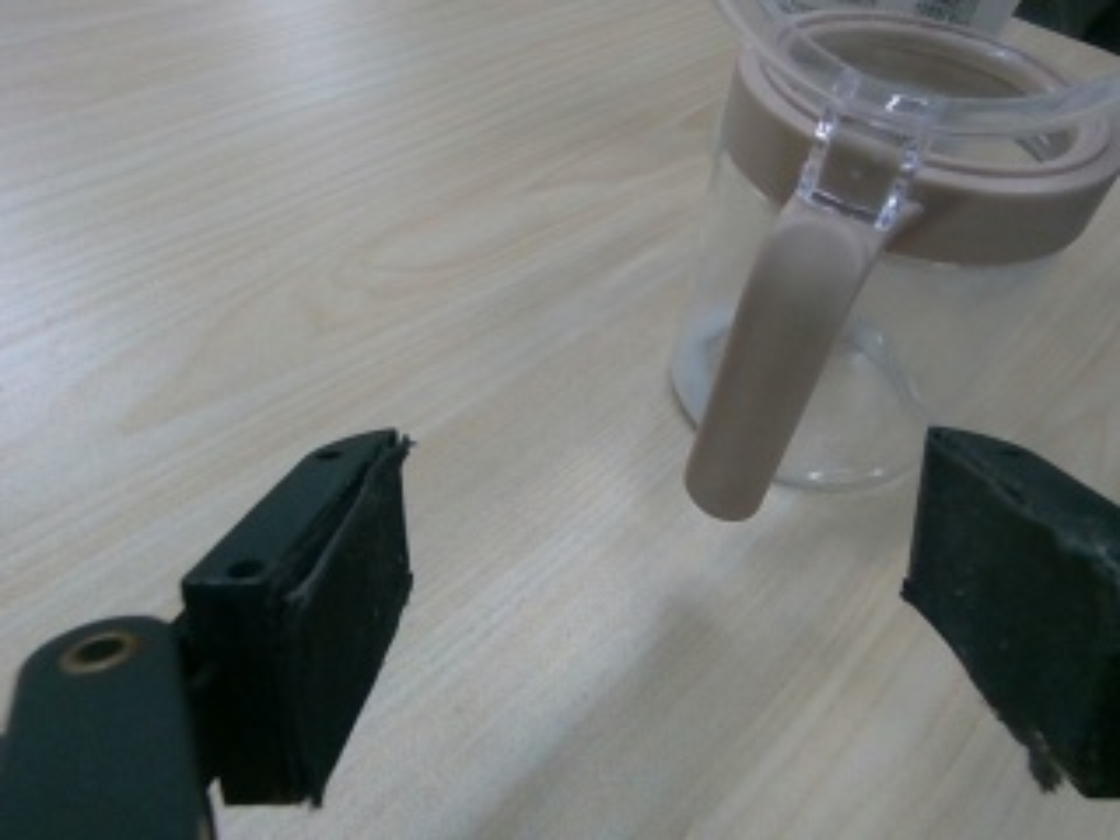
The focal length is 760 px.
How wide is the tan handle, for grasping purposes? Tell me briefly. Looks like 1.7 centimetres.
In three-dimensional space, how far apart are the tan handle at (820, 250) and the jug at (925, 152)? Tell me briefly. Somewhere around 2.2 centimetres.
